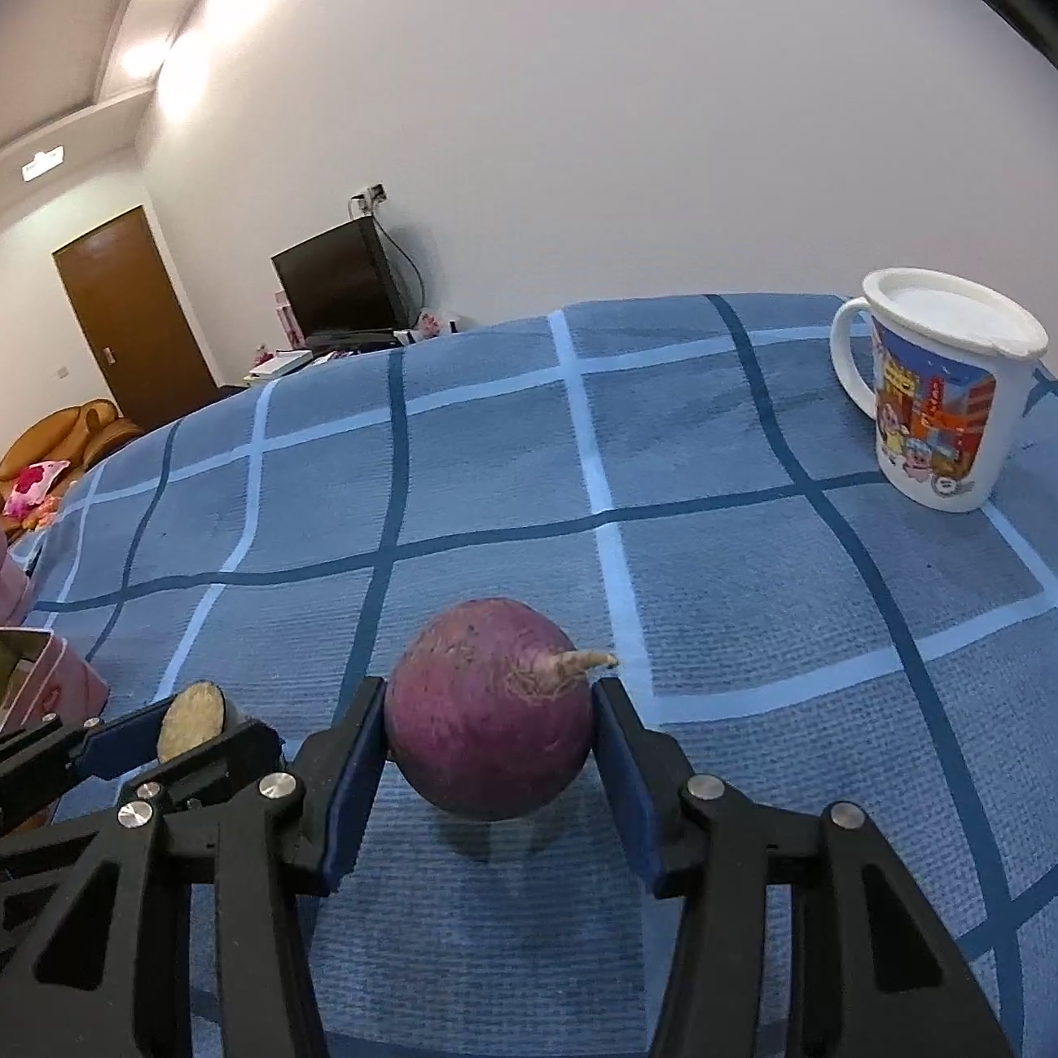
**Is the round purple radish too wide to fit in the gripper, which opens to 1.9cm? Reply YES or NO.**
YES.

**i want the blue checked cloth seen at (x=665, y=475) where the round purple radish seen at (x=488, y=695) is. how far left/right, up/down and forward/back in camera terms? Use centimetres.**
Left 8.6cm / down 6.7cm / back 13.9cm.

